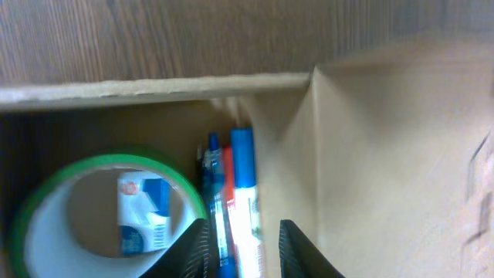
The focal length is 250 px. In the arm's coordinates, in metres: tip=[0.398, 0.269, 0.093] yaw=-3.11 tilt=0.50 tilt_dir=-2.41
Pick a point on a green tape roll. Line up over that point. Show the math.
Green tape roll: at (38, 216)
Going straight down, the gripper lands at: (197, 174)
Gap right in the picture: about -0.082 m
Gap up in the picture: about -0.007 m
Picture right, in the arm's axes = (cos(yaw), sin(yaw)) = (cos(-3.11), sin(-3.11)) = (-1.000, -0.032)
Picture up, in the arm's axes = (-sin(yaw), cos(yaw)) = (0.032, -1.000)
Move = gap right * picture right + gap up * picture up = -0.082 * (-1.000, -0.032) + (-0.007) * (0.032, -1.000) = (0.082, 0.010) m
Target = tip + move = (0.398, 0.269) + (0.082, 0.010) = (0.480, 0.279) m
Distance to move = sqrt(0.082^2 + 0.010^2) = 0.083 m
Lined up already (within 0.02 m)? 0.083 >= 0.02, so no
